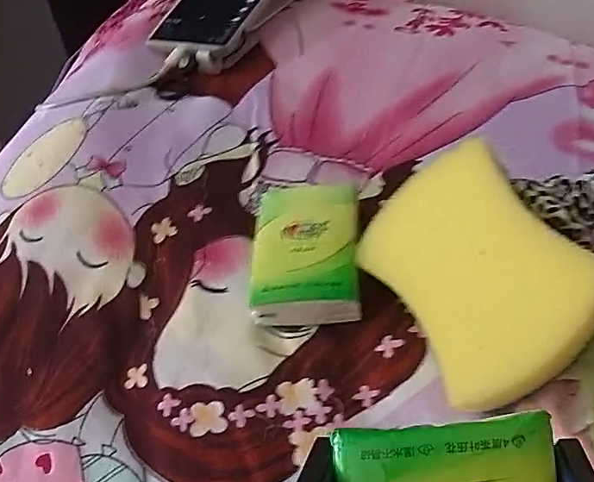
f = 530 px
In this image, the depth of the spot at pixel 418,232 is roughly 210 millimetres.
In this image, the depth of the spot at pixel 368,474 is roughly 98 millimetres.
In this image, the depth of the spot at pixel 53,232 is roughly 277 millimetres.
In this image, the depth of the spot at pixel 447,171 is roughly 211 millimetres.
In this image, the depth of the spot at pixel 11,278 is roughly 267 millimetres.
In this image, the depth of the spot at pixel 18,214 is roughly 289 millimetres.
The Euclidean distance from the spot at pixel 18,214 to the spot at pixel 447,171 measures 244 millimetres.
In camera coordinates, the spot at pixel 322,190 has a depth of 253 millimetres.
